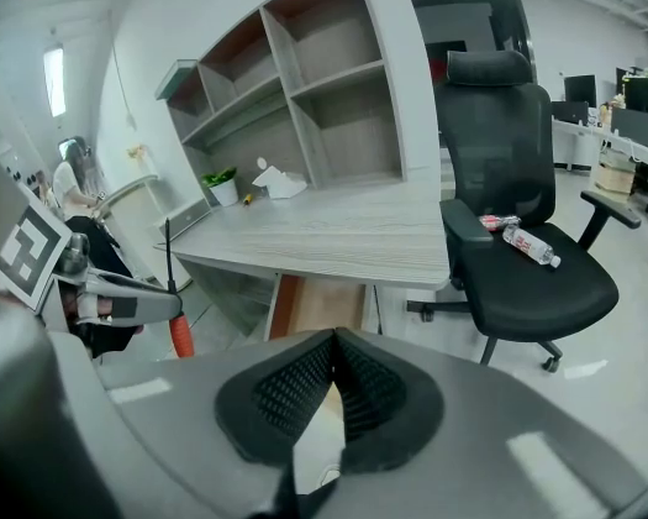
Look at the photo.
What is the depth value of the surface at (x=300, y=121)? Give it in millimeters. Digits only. 428
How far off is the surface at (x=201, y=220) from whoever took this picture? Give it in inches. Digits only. 28.6
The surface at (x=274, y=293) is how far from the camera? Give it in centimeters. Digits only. 38.8
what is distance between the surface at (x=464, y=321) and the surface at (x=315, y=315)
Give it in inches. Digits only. 33.9
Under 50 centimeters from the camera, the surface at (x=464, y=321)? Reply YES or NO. NO.
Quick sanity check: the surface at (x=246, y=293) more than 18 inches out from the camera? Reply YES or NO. YES.
